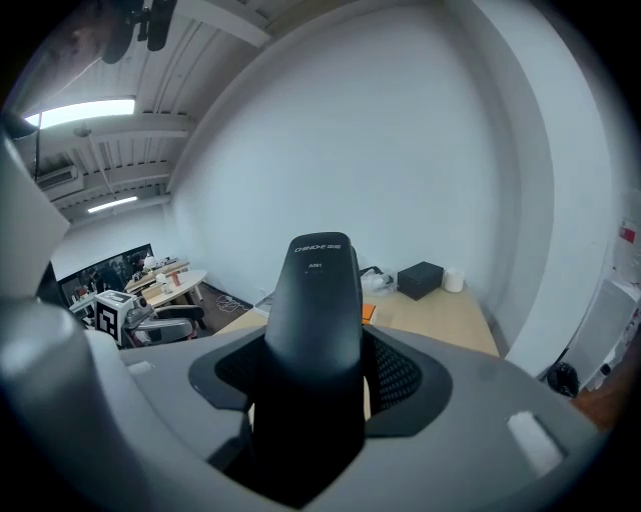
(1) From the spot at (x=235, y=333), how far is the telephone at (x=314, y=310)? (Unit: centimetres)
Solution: Roughly 5.6 cm
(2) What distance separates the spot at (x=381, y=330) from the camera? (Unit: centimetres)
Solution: Roughly 9.3 cm
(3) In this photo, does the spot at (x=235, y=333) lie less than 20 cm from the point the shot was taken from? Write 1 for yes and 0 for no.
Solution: 1
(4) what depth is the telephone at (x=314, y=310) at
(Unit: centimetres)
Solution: Roughly 9.6 cm
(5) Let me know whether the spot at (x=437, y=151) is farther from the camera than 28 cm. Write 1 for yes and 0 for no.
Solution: 1
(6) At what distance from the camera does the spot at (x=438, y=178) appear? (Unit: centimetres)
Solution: Roughly 59.2 cm
